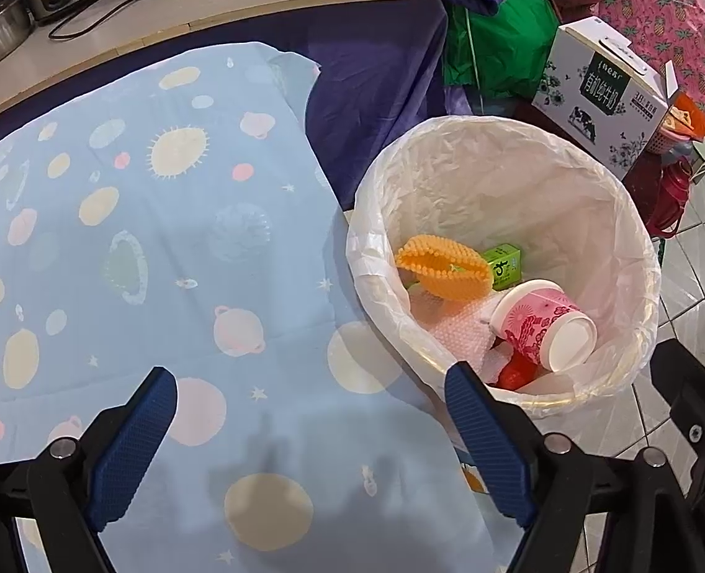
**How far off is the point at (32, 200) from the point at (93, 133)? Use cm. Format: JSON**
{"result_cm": 10.5}

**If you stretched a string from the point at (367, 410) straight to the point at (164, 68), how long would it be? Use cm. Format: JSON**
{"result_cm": 46.4}

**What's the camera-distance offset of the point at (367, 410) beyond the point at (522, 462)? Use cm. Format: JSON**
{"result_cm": 16.8}

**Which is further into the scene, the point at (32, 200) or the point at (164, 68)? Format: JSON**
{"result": "point at (164, 68)"}

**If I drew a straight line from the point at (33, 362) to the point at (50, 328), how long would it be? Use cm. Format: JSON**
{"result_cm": 3.5}

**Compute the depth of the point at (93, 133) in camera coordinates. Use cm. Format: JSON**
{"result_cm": 33.6}

